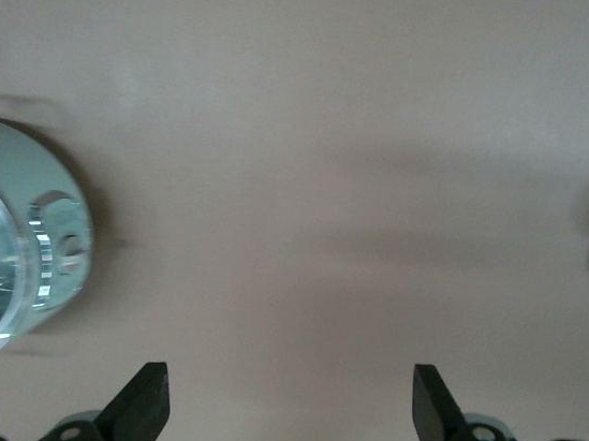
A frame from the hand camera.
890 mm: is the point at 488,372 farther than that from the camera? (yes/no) no
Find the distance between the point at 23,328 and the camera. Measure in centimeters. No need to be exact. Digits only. 42
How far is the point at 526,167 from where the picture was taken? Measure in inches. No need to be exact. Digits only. 19
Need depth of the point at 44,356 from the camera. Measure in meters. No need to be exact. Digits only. 0.55
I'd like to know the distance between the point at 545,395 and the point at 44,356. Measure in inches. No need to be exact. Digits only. 27
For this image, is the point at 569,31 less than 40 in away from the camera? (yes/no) yes
